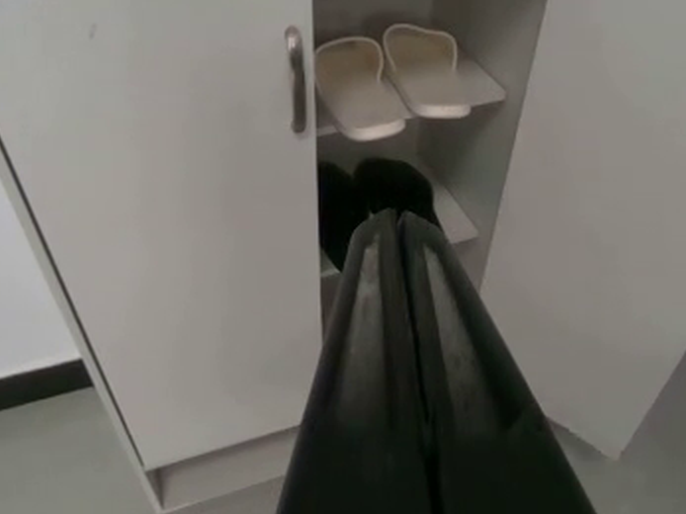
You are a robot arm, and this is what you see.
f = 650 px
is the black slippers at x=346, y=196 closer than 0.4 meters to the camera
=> No.
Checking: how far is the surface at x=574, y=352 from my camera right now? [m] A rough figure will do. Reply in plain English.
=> The range from the camera to the surface at x=574, y=352 is 0.80 meters.
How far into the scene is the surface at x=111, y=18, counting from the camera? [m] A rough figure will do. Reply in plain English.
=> The surface at x=111, y=18 has a depth from the camera of 0.42 meters.
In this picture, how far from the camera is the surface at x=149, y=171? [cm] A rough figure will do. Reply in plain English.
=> The depth of the surface at x=149, y=171 is 50 centimeters.
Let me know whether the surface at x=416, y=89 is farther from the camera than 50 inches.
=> No.
